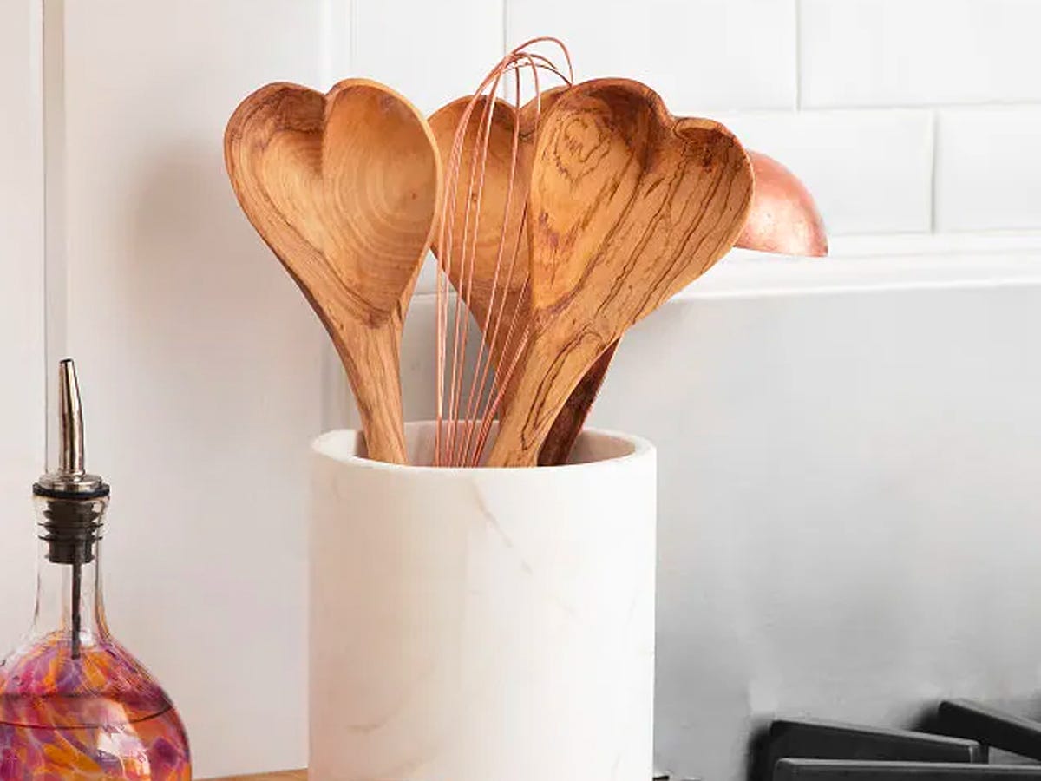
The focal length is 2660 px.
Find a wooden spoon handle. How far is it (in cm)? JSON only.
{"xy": [378, 390], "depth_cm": 96.4}
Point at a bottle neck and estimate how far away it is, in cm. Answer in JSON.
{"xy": [68, 583], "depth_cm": 91.4}
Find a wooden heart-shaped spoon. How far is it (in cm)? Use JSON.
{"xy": [613, 235], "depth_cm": 97.0}
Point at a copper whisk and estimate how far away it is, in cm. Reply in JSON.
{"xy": [486, 253], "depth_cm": 100.8}
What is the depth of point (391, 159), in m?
0.968
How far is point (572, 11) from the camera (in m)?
1.083
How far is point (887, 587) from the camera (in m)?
1.144
